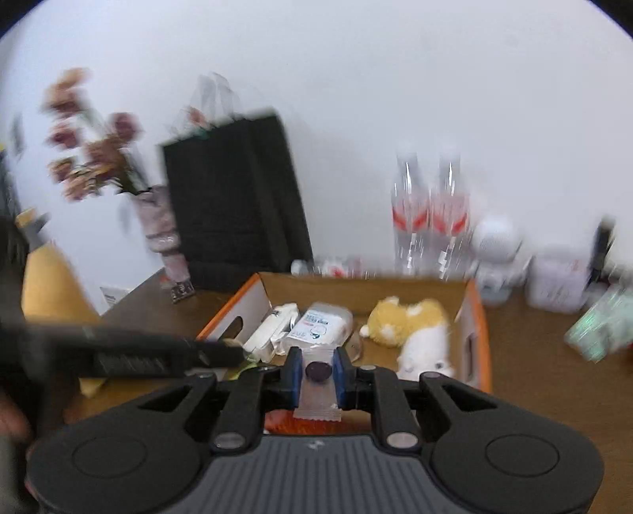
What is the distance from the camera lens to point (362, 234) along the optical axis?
1.785 ft

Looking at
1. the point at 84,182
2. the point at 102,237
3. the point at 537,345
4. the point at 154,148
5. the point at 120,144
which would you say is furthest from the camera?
the point at 102,237

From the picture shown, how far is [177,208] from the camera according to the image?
1.775ft

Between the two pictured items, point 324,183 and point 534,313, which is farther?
point 324,183

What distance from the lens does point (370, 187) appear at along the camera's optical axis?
0.487 meters

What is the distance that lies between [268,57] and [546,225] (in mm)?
571

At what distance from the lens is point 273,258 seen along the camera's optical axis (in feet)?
1.602

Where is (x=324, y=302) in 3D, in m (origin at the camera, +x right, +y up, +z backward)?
(0.009, -0.026, -0.449)

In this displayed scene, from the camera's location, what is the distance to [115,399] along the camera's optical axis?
35.7 centimetres

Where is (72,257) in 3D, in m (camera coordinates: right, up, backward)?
(-1.416, 0.160, -1.242)

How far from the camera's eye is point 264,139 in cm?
43.3

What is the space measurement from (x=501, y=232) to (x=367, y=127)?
270mm

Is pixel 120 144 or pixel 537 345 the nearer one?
pixel 537 345

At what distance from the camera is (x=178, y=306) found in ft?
1.885

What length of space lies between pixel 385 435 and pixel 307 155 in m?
0.517

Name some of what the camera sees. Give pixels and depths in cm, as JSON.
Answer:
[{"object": "yellow-and-white plush toy", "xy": [412, 324], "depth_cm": 33.6}, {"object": "rolled white cloth", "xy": [273, 326], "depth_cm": 41.2}, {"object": "black paper bag", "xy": [234, 198], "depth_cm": 46.1}]

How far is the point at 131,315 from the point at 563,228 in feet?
2.937

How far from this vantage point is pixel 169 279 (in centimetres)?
67.4
